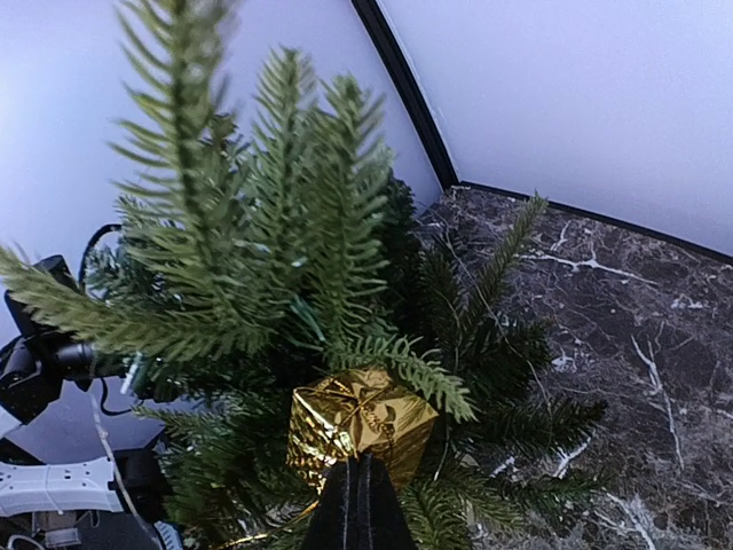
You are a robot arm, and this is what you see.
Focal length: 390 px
Which is the more distant of the point at [601, 50] and the small box ornament at pixel [361, 426]? Answer: The point at [601, 50]
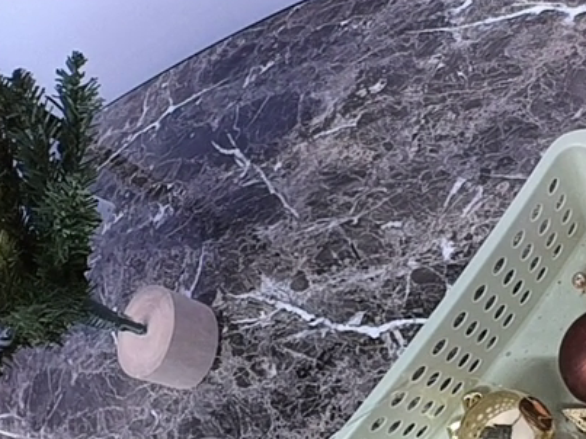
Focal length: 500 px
Which is the more distant of the gold ball at pixel [502, 435] and the point at [441, 180]? Answer: The point at [441, 180]
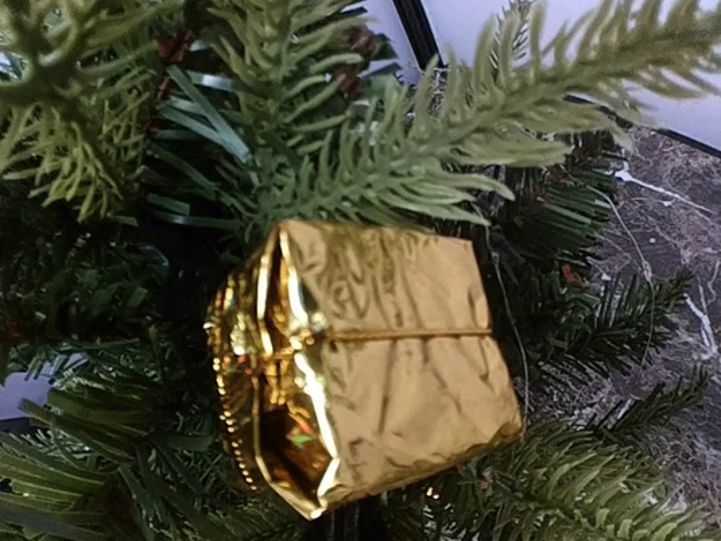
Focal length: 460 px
Which is the more distant of the point at [441, 16] and the point at [716, 126]? Answer: The point at [441, 16]
